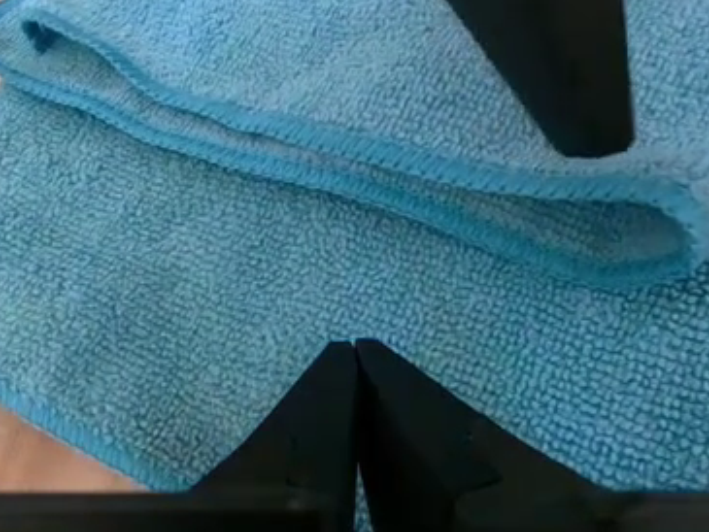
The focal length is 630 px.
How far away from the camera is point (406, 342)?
0.400ft

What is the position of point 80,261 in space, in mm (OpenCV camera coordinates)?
(-64, -1, 140)

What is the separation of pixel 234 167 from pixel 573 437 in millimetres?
89

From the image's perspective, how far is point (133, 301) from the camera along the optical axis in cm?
13.4

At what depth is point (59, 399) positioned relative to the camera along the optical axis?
0.126m

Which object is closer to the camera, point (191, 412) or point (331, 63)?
point (191, 412)

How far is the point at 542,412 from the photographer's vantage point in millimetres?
113

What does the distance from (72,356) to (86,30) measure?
0.089m

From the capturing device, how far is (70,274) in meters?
0.139

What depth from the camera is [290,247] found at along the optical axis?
0.440 feet

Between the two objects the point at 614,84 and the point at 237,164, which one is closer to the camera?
the point at 614,84

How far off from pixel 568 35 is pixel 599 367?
6.9 centimetres

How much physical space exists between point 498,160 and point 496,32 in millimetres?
59

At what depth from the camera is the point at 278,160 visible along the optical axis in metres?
0.139

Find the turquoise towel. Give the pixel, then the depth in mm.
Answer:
(305, 156), 138 mm

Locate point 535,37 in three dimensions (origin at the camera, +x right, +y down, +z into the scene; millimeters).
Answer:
(18, -23, 66)

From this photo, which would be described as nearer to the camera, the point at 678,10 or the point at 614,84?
the point at 614,84

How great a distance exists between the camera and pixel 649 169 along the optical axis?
0.392 ft
